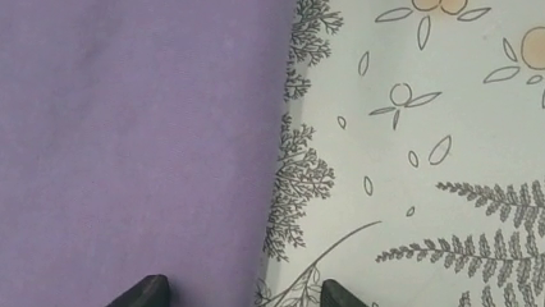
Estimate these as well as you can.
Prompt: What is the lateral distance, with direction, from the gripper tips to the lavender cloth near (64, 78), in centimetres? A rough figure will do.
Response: 6 cm left

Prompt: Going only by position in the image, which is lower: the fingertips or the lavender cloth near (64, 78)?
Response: the fingertips

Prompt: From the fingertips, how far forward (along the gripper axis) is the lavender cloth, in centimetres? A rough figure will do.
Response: 7 cm

